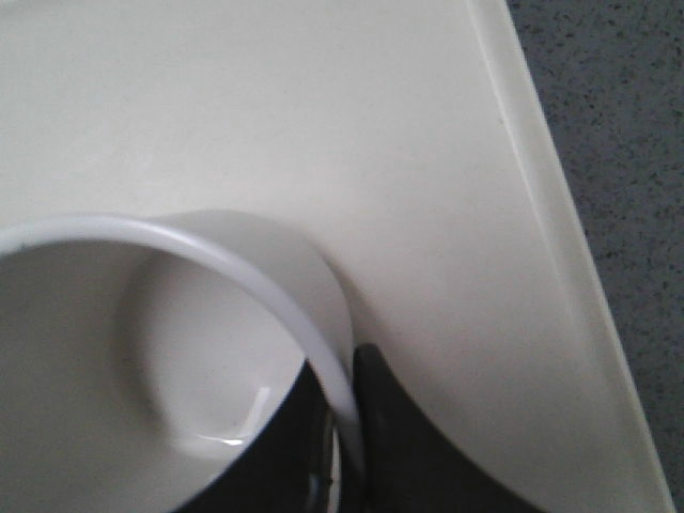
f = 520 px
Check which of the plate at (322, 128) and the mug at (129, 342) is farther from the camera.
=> Probably the plate.
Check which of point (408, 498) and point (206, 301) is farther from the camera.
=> Probably point (206, 301).
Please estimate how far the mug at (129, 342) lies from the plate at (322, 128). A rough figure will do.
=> approx 10 cm
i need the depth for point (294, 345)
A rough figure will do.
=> It's 18 cm away.
